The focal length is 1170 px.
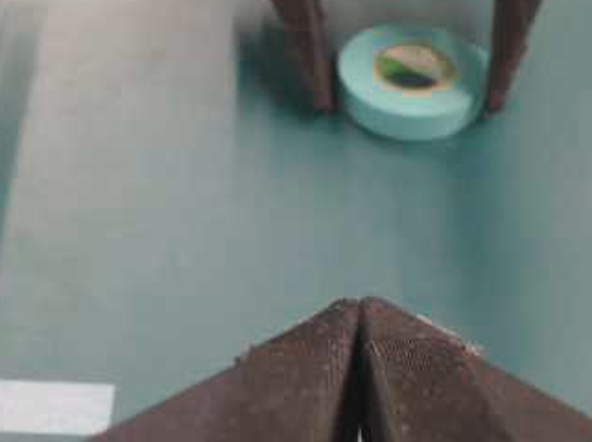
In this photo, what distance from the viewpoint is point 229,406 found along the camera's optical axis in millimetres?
104

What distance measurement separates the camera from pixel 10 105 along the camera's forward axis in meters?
0.419

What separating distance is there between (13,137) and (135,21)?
0.076 m

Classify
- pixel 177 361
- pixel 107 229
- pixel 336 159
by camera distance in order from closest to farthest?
pixel 177 361 < pixel 107 229 < pixel 336 159

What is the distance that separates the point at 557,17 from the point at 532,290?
0.147m

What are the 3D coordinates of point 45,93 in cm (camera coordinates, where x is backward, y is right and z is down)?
(-42.5, -9.0, -4.6)

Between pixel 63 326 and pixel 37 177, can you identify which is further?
pixel 37 177

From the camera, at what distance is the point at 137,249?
0.374m

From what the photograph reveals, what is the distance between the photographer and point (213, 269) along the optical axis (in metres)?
0.369

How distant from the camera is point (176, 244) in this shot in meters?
0.376

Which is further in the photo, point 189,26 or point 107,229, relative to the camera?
point 189,26

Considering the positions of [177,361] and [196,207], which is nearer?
[177,361]

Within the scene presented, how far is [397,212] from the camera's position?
389mm

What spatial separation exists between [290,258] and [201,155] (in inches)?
2.21

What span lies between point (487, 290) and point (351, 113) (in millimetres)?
90

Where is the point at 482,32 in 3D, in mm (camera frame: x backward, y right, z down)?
(-460, 72, -73)

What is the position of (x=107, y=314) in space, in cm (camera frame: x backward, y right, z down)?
(-35.5, -5.7, 2.8)

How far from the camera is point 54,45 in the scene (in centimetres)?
44.4

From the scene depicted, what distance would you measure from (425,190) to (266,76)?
7.9 cm

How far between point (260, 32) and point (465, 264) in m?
0.135

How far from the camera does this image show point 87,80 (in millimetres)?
431

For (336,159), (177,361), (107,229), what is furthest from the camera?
(336,159)

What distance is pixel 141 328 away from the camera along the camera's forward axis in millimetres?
351
